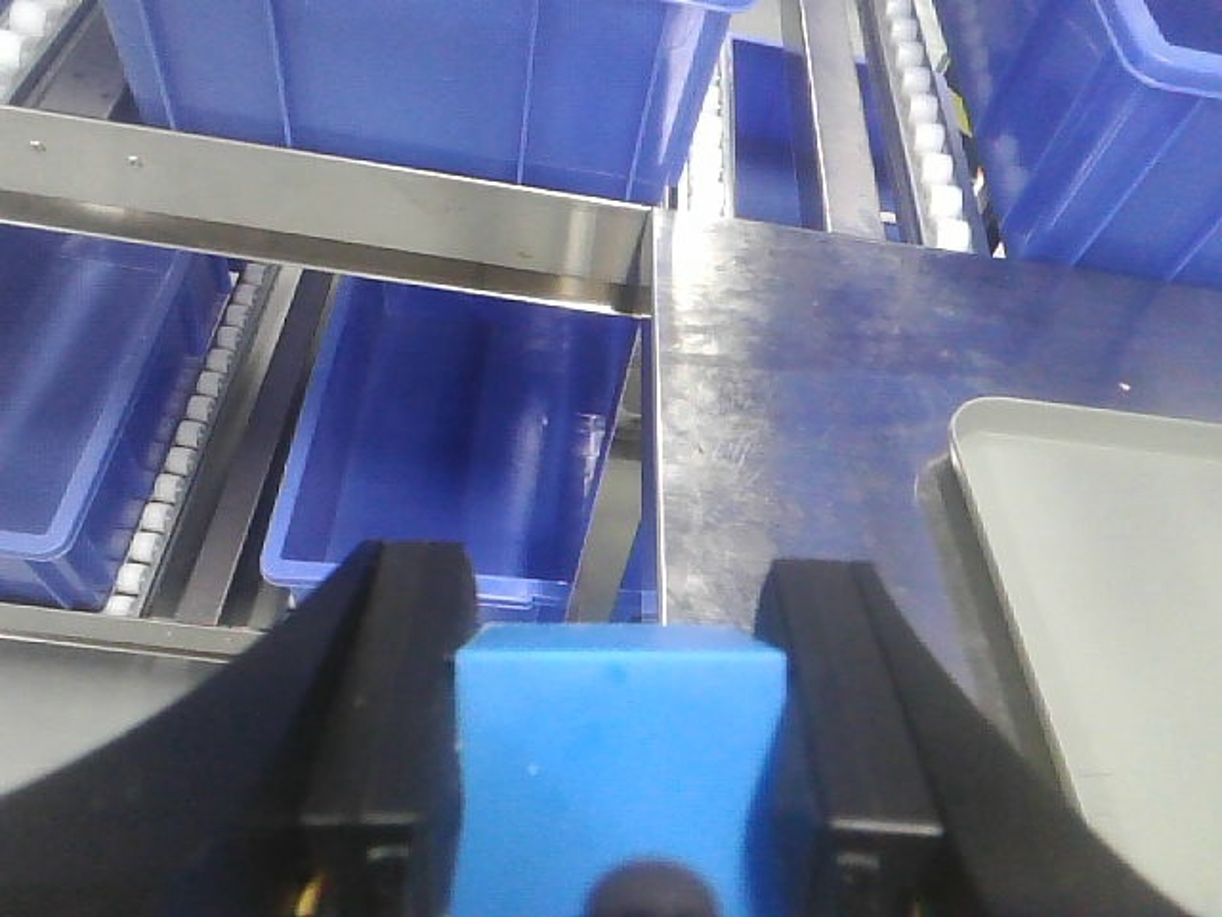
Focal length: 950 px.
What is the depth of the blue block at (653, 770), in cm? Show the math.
Physical size ≈ 3.0 cm
Opposite edges: (461, 770), (766, 770)
Apparent size = 766 - 461 = 305 px
Distance from the camera = focal length * physical size / apparent size = 950 * 3.0 / 305 = 9.3 cm
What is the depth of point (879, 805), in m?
0.076
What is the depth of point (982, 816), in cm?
7.5
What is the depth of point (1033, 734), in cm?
34.5
